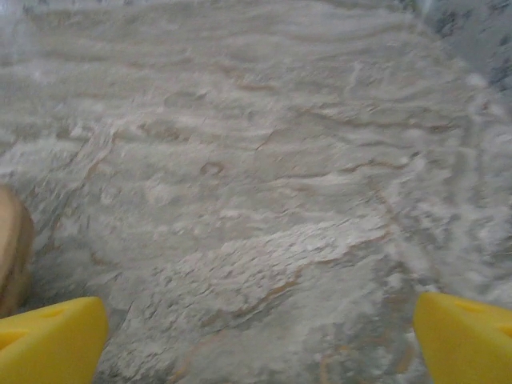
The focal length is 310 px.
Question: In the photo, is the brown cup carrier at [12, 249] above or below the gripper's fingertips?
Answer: Above.

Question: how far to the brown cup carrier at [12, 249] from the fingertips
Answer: 0.086m.

